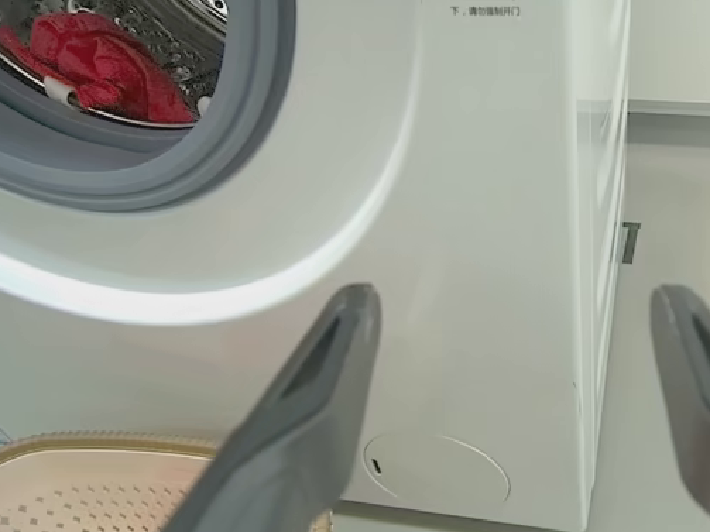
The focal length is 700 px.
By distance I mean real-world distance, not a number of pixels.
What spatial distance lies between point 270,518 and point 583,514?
48.4 cm

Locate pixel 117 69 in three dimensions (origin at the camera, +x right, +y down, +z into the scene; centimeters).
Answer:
(-15.5, -13.1, 50.7)

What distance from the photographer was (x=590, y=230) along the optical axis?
1.256ft

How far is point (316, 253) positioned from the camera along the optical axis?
16.34 inches

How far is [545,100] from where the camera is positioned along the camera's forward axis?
294 mm

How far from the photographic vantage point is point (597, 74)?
1.099ft

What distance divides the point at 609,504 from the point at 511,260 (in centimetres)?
30.5

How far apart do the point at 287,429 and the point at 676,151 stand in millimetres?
992

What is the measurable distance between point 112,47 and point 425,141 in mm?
278

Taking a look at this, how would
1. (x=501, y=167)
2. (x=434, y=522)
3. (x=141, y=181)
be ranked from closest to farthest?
(x=501, y=167) → (x=141, y=181) → (x=434, y=522)

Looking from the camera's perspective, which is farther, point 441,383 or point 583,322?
point 441,383

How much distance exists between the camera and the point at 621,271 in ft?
2.52

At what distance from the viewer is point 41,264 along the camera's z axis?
51.6cm

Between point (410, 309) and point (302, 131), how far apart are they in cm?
11.4

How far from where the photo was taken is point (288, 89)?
1.184 feet

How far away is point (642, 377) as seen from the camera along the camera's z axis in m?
0.64

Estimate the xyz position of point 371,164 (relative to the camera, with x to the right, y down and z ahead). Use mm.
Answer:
(9, -53, 367)

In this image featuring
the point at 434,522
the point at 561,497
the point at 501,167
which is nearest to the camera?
the point at 501,167

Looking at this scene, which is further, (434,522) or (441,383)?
(434,522)

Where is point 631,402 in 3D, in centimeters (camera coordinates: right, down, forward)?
(25.9, 12.8, 62.3)

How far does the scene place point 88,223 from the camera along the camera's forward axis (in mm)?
476

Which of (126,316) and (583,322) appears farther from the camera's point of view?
(126,316)

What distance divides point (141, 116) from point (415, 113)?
267 millimetres
